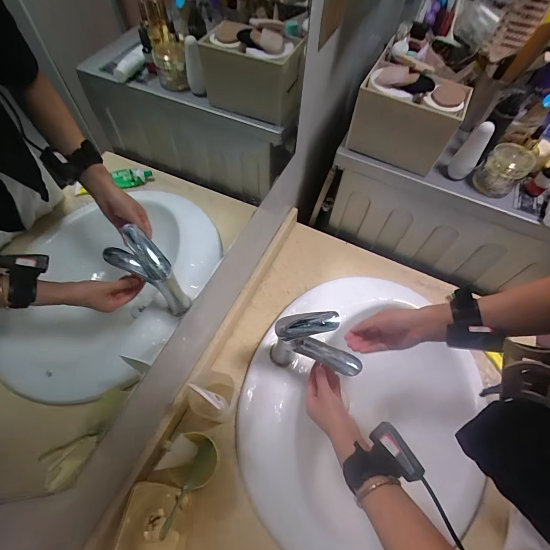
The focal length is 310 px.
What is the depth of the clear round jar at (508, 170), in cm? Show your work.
Endpoints: (524, 146), (482, 194)
Real size ≈ 12.2 cm
Size in pixels = √((524 - 482)² + (194 - 146)²) = 64 px
Depth = focal length × real size / size in pixels = 310 × 12.2 / 64 = 59.1 cm
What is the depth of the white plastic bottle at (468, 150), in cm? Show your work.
Endpoints: (493, 123), (450, 178)
Real size ≈ 12.9 cm
Size in pixels = √((493 - 450)² + (178 - 123)²) = 70 px
Depth = focal length × real size / size in pixels = 310 × 12.9 / 70 = 57.1 cm
